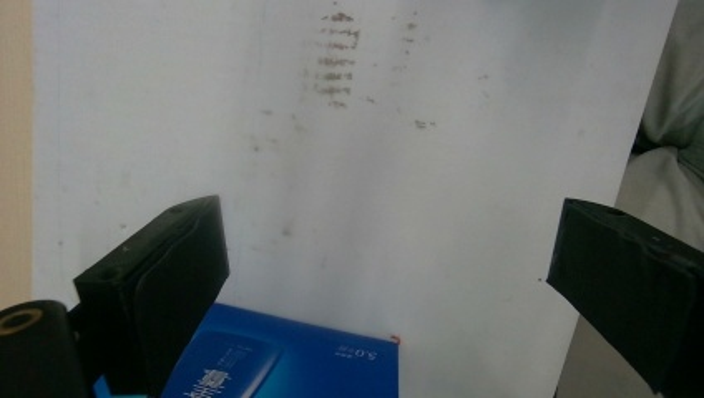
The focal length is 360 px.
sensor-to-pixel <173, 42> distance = 11.7 in
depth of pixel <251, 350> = 10.9 in
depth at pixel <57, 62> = 12.3 in
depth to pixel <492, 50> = 10.8 in
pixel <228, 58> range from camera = 11.6 in
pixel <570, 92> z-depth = 10.7 in
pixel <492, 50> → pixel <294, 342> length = 11.0 in
